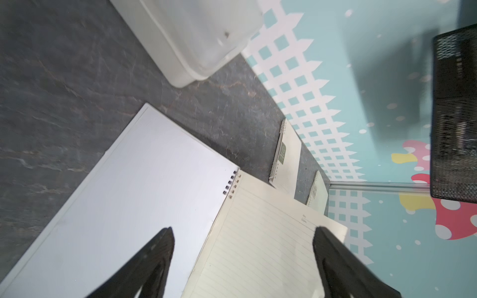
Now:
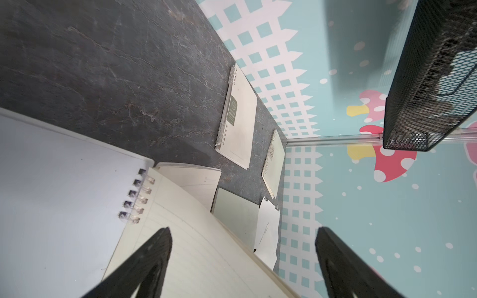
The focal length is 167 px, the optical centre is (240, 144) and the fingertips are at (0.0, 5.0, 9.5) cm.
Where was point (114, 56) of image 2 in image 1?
[223, 122]
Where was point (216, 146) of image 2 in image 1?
[269, 178]
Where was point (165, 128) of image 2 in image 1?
[241, 162]
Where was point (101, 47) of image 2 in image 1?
[219, 118]
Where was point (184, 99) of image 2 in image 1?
[252, 144]
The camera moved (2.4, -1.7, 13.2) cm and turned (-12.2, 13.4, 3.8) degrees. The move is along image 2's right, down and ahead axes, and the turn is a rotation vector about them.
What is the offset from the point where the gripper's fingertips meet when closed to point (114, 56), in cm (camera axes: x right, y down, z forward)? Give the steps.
In image 1: (223, 122)
Lens distortion: small
With the camera's turn undone = (223, 122) rotated by (12.2, -13.4, -3.8) degrees = (177, 84)
Shift in x = 177 - 114 = 63 px
Pixels from centre = 177 - 240 = -63 px
Depth = (focal length * move right - pixels from centre * move ahead) / shift = (167 * 2.4 - (-63) * 13.2) / 63 = (400.8 - (-831.6)) / 63 = 1232.4 / 63 = 19.6 cm
Right of the camera ~ -14.9 cm
Down from the camera ~ -9.6 cm
Offset = (right, down, depth) - fingertips = (-14.9, -9.6, 19.6) - (0.0, 5.0, 9.5) = (-14.9, -14.6, 10.1) cm
Would the fingertips close on that exact spot? no
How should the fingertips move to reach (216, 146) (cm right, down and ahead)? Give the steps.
In image 1: (269, 178)
Lens distortion: small, but non-square pixels can throw off triangulation
Estimated depth ~ 35.0 cm
Right of the camera ~ -5.2 cm
Down from the camera ~ 0.3 cm
Offset = (right, down, depth) - fingertips = (-5.2, 0.3, 35.0) - (0.0, 5.0, 9.5) = (-5.2, -4.7, 25.5) cm
Would the fingertips close on that exact spot? no
